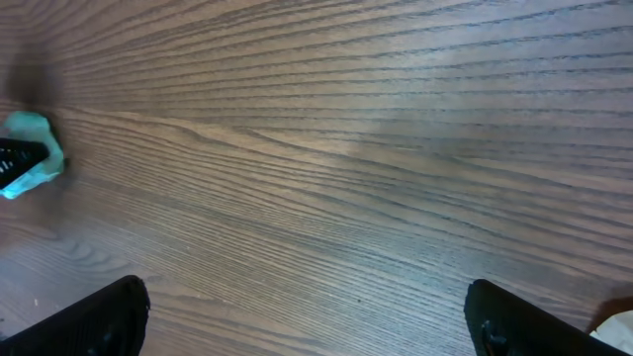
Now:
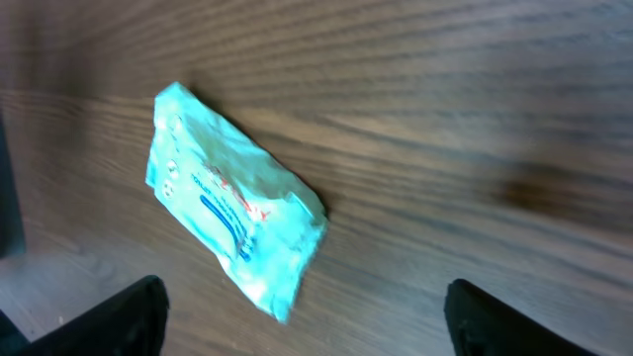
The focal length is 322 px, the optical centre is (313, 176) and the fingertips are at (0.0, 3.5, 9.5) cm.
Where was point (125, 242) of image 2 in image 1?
[102, 225]
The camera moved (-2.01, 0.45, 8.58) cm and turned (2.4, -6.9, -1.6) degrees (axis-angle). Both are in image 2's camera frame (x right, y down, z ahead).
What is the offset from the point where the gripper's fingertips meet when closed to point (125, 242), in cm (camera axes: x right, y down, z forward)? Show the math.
Same point in image 1: (102, 225)
Lens distortion: small
Corrected for the turn = (102, 225) rotated by (-2.4, 6.9, 1.6) degrees = (151, 230)
Parallax in x = 151 - 125 = 26 px
Pixels from centre = 151 - 313 = -162 px
Depth = (focal length × move right - pixels from centre × move ahead) / parallax = (322 × (-2.01) - (-162) × 8.58) / 26 = (-647.22 - (-1389.96)) / 26 = 742.74 / 26 = 28.6 cm
Right of the camera ≈ -16.9 cm
Down from the camera ≈ 5.9 cm
Offset = (right, down, depth) - fingertips = (-16.9, 5.9, 28.6) - (0.0, 3.5, 9.5) = (-16.9, 2.4, 19.1) cm
If I closed now, would that point be between the fingertips? no
